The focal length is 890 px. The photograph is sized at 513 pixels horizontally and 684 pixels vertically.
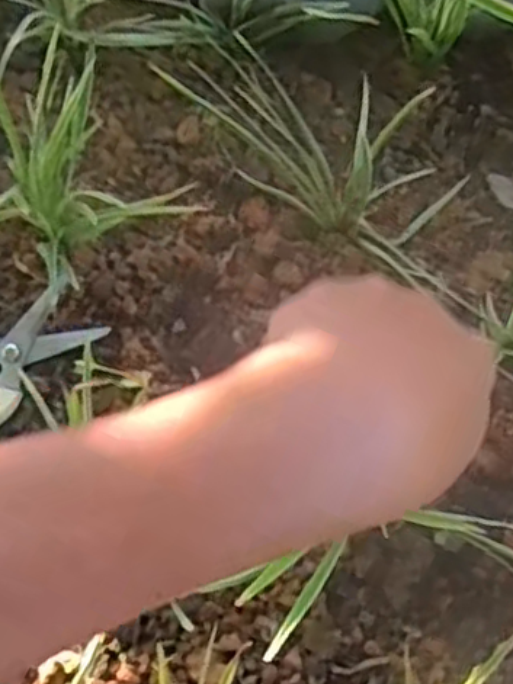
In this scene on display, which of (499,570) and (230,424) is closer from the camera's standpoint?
(230,424)

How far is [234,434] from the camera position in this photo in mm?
241

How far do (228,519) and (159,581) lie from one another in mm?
24

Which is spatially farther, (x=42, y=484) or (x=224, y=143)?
(x=224, y=143)

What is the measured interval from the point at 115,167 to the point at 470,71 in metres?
0.284

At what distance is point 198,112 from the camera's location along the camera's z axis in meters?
0.695

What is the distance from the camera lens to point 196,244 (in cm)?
66.5

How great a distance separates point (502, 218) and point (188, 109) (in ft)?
0.821

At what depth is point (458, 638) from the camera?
55.2 cm

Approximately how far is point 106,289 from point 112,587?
0.436 meters

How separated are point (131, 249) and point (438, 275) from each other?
0.721 feet

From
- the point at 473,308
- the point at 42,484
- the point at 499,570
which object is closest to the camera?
the point at 42,484

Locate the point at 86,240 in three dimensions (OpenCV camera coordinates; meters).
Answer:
(-0.120, -0.071, 0.638)

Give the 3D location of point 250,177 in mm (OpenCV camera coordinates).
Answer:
(-4, -121, 681)

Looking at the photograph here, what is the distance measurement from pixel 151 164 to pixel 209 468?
48.6cm

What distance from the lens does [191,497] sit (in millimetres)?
230

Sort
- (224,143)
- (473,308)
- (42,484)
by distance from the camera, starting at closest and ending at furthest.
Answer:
(42,484) < (473,308) < (224,143)

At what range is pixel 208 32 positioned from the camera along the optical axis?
0.703 m

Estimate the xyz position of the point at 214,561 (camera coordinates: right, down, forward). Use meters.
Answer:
(-0.011, 0.058, 0.232)

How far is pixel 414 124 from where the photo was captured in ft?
2.294

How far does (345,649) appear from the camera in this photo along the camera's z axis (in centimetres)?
54.6

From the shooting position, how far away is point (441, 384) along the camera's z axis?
0.277 meters

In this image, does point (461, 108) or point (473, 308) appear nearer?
point (473, 308)
